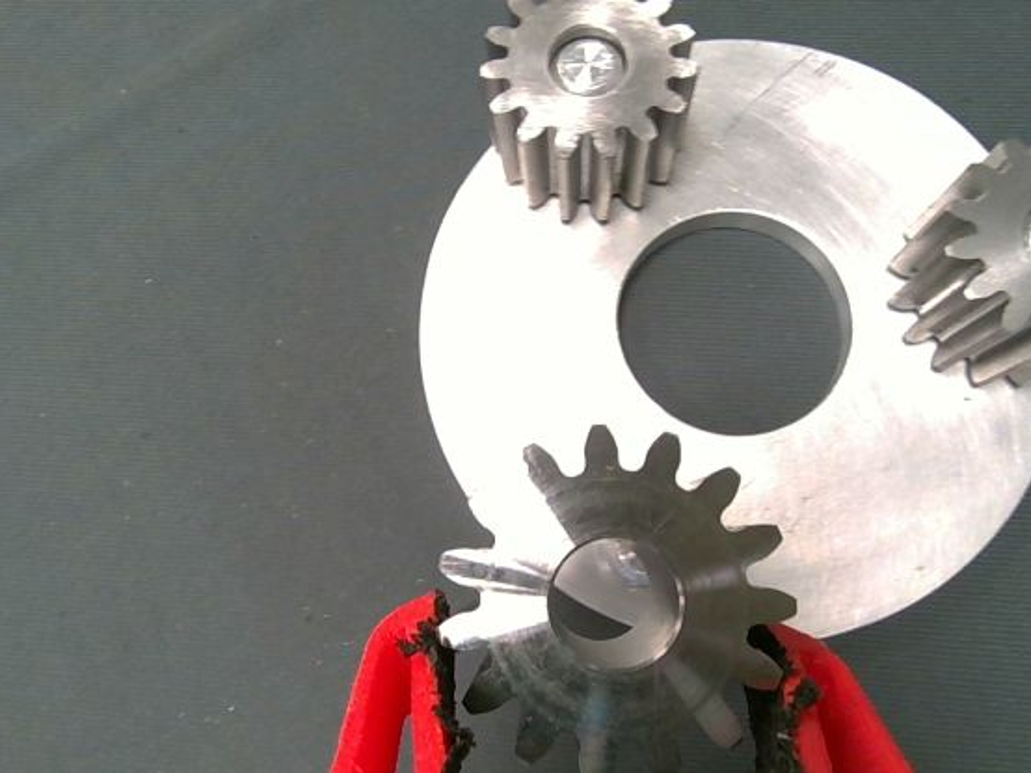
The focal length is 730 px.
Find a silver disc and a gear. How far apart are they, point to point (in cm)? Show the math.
Silver disc: pixel (817, 153), depth: about 16.2 cm
Gear: pixel (589, 82), depth: about 14.1 cm
Difference in the image plane: about 5.4 cm
Depth difference = 16.2 - 14.1 = 2.1 cm
Total distance = sqrt(difference in the image plane^2 + depth difference^2) = sqrt(5.4^2 + 2.1^2) = 5.8 cm
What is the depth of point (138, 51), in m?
0.18
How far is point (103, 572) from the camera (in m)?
0.16
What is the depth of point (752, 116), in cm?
16.4
